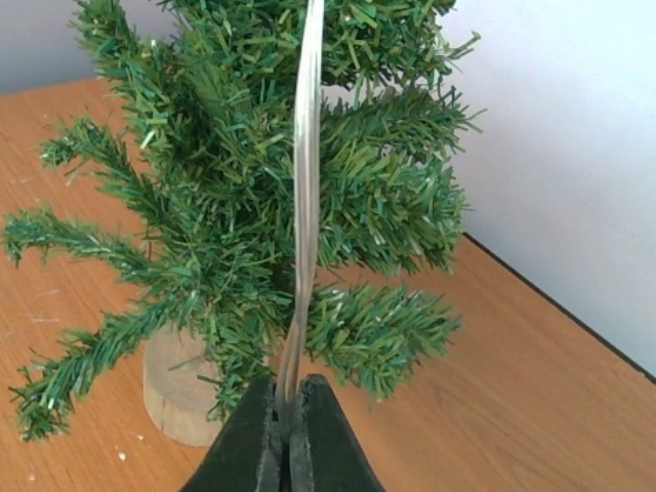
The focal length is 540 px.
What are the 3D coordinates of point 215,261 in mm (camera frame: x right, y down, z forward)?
(-46, 6, 220)

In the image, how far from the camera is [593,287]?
0.597m

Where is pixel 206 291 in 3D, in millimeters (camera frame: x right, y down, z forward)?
(-46, 17, 201)

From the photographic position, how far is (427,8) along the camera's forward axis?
0.681 ft

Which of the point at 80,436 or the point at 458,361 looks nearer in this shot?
the point at 80,436

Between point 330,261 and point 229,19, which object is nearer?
point 229,19

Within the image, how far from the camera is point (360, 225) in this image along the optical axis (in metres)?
0.258

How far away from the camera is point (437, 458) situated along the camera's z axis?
449 millimetres

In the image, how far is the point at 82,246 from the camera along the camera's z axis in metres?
0.317

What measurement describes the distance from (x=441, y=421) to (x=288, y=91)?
36.0 cm

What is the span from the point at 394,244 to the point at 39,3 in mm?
669

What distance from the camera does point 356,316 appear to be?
26.4 centimetres

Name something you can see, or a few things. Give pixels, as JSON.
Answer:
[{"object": "clear light string", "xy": [306, 161]}]

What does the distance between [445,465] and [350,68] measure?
353 mm

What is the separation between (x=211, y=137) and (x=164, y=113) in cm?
3.6

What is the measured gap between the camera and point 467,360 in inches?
20.74

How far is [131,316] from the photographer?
0.313 metres

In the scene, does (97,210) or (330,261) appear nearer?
(330,261)
